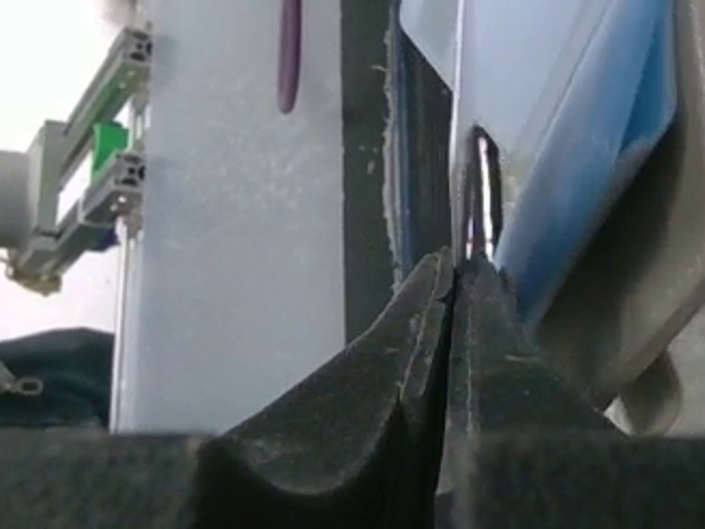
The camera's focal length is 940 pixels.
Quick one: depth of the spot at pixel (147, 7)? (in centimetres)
90.7 centimetres
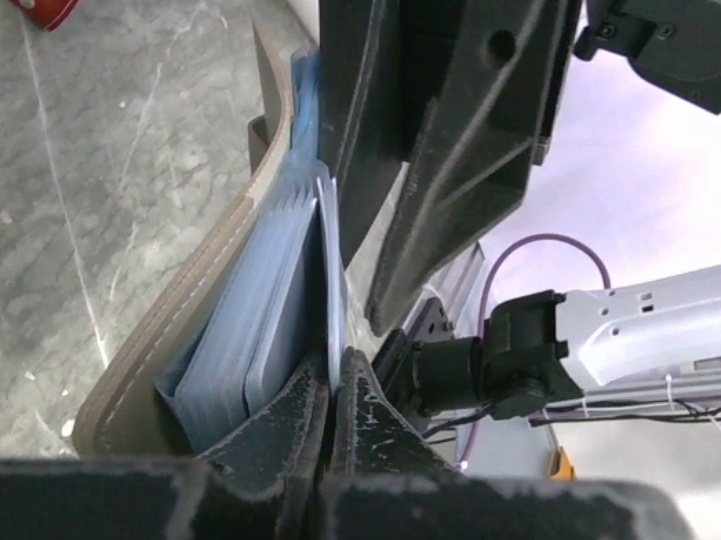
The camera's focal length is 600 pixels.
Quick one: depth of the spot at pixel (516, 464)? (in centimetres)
74.4 centimetres
